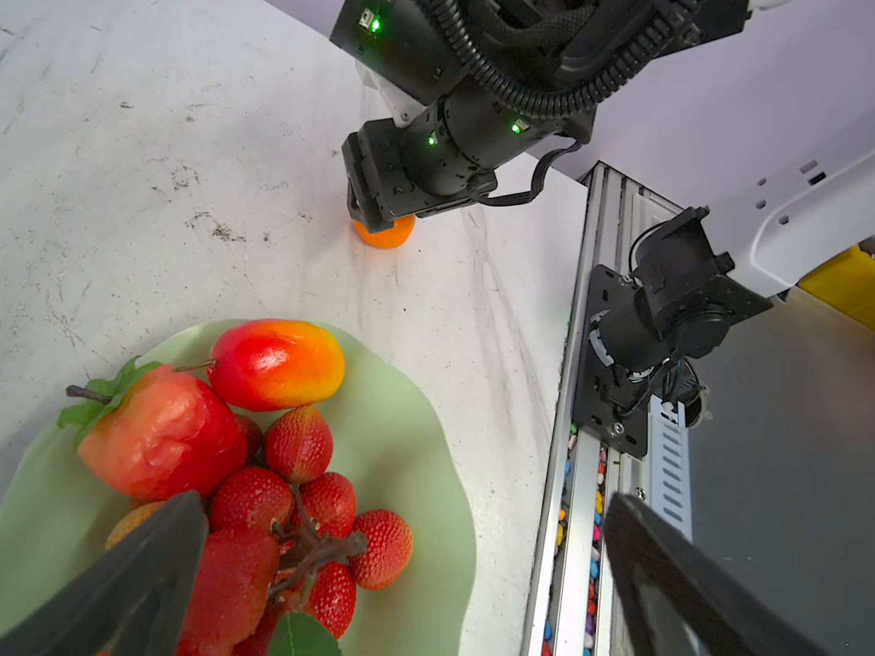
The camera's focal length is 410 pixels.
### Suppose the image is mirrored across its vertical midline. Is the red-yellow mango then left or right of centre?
Right

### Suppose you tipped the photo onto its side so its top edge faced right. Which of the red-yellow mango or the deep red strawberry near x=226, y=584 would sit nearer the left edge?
The deep red strawberry

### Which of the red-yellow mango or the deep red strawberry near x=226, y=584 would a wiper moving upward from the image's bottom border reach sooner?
The deep red strawberry

